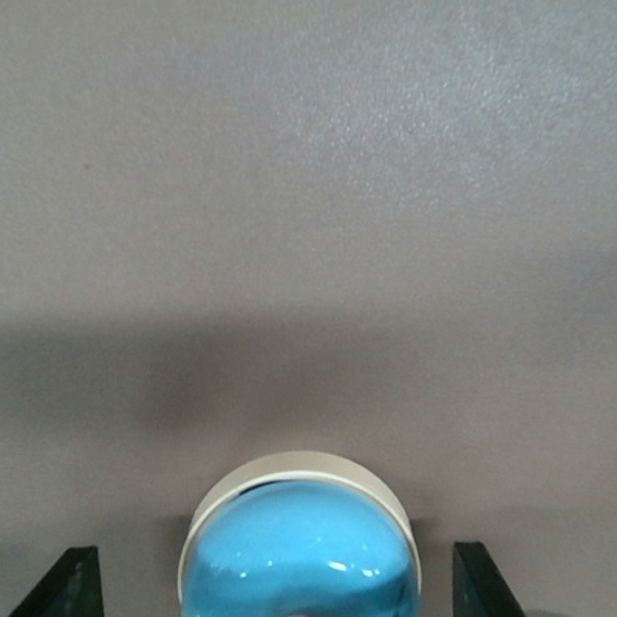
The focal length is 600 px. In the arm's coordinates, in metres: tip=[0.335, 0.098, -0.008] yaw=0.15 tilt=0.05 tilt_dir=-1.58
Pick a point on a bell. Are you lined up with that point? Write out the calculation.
Bell: pixel (299, 585)
Going straight down, the gripper lands at: (276, 555)
Offset right in the picture ≈ 0.008 m
Offset up in the picture ≈ 0.012 m (measured parallel to the ground, though from here the point appears below the landing spot)
Picture right, in the arm's axes = (cos(yaw), sin(yaw)) = (cos(0.15), sin(0.15)) = (0.989, 0.149)
Picture up, in the arm's axes = (-sin(yaw), cos(yaw)) = (-0.149, 0.989)
Move = offset right · picture right + offset up · picture up = 0.008 · (0.989, 0.149) + 0.012 · (-0.149, 0.989) = (0.006, 0.013) m
New position = tip + move = (0.335, 0.098) + (0.006, 0.013) = (0.341, 0.111) m
Length of the move = √(0.006² + 0.013²) = 0.014 m
Lined up (within 0.02 m)? 0.014 < 0.02, so yes
